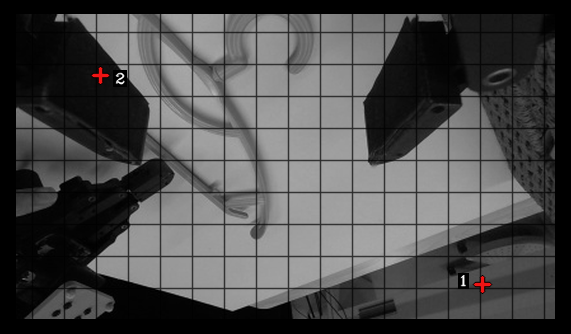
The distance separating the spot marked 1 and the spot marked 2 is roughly 59.8 inches.
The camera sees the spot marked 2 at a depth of 3.0 inches.
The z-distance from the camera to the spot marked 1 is 46.3 inches.
